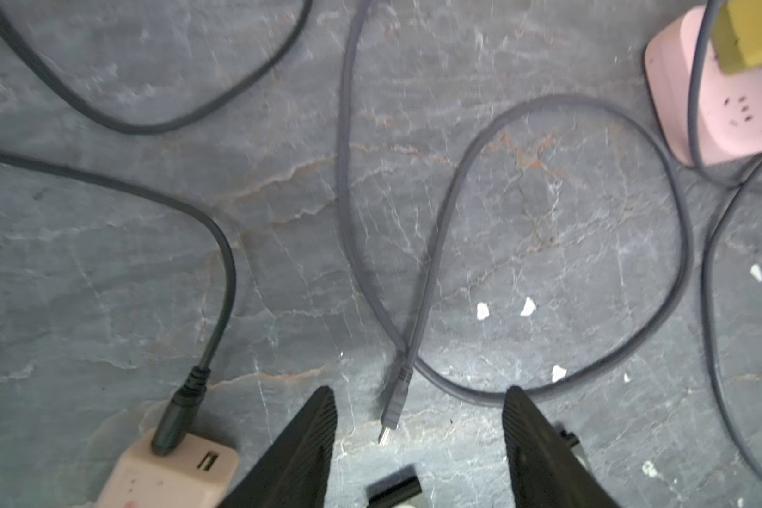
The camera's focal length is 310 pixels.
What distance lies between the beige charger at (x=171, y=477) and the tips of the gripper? 10.4 cm
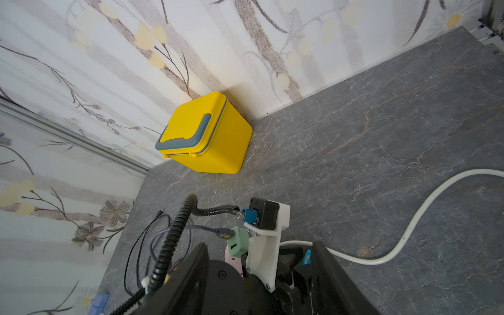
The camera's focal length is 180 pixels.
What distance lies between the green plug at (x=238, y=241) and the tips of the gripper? 22.3 cm
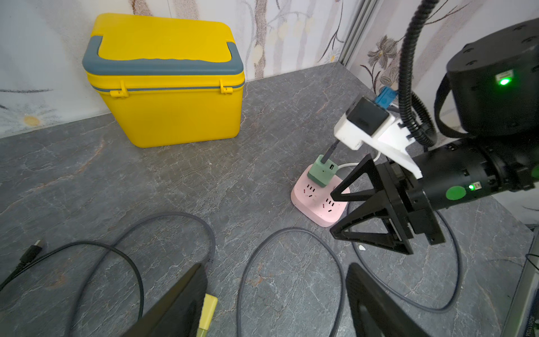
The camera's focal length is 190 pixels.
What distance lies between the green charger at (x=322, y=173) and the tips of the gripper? 25.7 cm
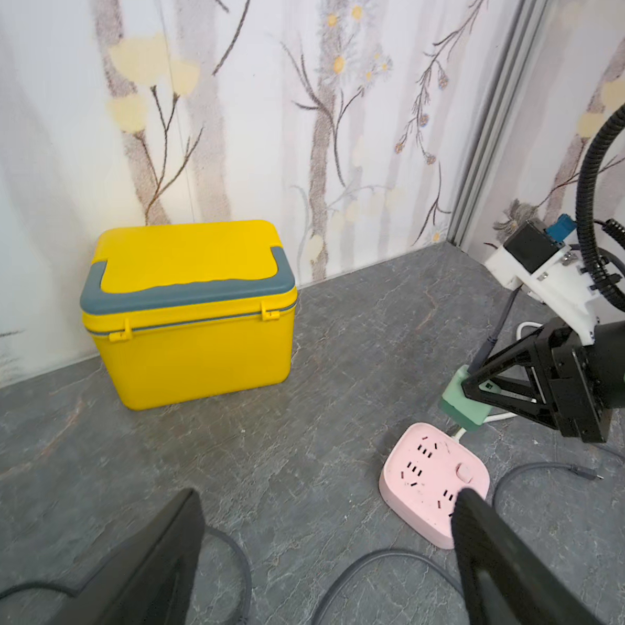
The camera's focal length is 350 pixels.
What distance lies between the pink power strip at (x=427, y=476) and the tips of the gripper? 31.3 cm
